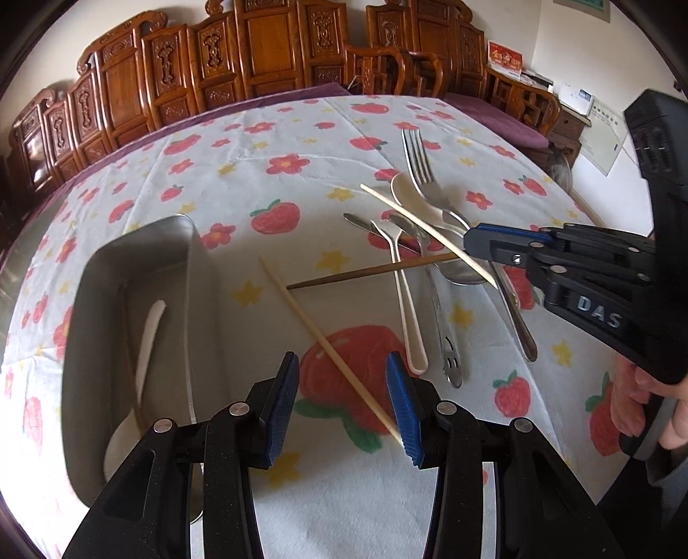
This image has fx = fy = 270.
Q: distance from point x=262, y=245 to point x=555, y=299? Use mm. Answer in a sentence.
A: Taking depth into account, point x=262, y=245 and point x=555, y=299 are 219 mm apart.
Q: am i right that point x=262, y=245 is further from camera than point x=555, y=299
Answer yes or no.
A: Yes
Q: If I'm looking through this camera, how far away is point x=558, y=291? Use mm. Answer in a sentence.
A: In camera coordinates, point x=558, y=291 has a depth of 81 mm.
